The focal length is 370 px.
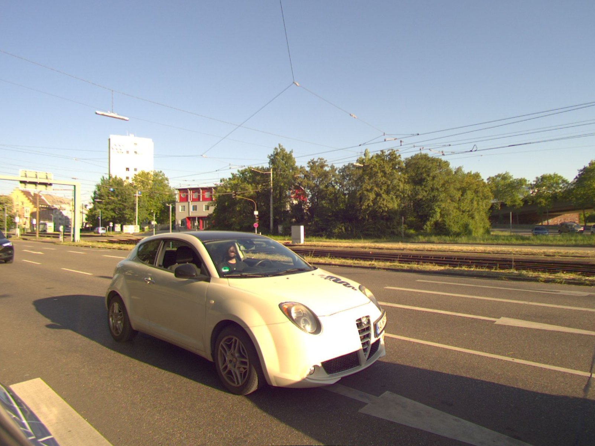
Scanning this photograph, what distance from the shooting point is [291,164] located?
62.0m

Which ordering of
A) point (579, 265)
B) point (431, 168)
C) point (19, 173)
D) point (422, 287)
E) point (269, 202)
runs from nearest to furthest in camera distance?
point (422, 287)
point (579, 265)
point (19, 173)
point (431, 168)
point (269, 202)

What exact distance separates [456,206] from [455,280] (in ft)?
163

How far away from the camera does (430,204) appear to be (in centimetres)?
4564

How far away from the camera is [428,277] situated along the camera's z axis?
10.8 m

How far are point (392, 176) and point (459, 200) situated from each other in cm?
967

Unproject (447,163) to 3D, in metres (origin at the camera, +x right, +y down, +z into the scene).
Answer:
(19.47, -7.52, 47.28)

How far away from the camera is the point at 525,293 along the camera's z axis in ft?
26.4

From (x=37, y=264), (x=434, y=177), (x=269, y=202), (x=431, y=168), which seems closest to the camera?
(x=37, y=264)

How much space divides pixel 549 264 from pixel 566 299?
9744 millimetres

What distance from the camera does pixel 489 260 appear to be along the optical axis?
17227 mm

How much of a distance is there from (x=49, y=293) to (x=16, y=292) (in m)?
0.96

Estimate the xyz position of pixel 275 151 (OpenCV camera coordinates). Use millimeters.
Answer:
(-3628, -11677, 62532)

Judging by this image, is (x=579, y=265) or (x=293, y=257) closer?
(x=293, y=257)

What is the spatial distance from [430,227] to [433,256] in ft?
98.3

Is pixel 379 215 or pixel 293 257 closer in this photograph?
pixel 293 257

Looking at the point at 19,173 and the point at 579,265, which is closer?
the point at 579,265

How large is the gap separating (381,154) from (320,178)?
414 inches

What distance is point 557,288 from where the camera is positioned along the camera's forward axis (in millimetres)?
8752

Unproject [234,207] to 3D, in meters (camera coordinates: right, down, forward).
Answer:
(-11.52, -2.87, 69.09)

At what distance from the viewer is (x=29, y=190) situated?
117 feet

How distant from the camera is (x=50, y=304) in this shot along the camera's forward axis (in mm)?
7658

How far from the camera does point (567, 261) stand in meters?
15.8
